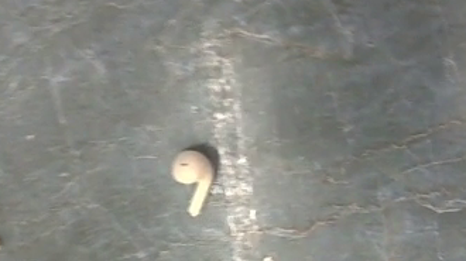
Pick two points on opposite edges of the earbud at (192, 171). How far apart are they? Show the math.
Actual size ≈ 2.4 cm
Opposite edges: (184, 150), (204, 199)
Apparent size = √((204 − 184)² + (199 − 150)²) = 53 px
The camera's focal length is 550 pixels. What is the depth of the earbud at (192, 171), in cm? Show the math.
Depth = focal length × actual size / apparent size = 550 × 2.4 / 53 = 24.9 cm
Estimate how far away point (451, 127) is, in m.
0.207
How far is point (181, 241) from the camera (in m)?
0.269
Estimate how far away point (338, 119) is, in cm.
22.2
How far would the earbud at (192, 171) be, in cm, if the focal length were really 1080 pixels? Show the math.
Depth = focal length × actual size / apparent size = 1080 × 2.4 / 53 = 48.9 cm
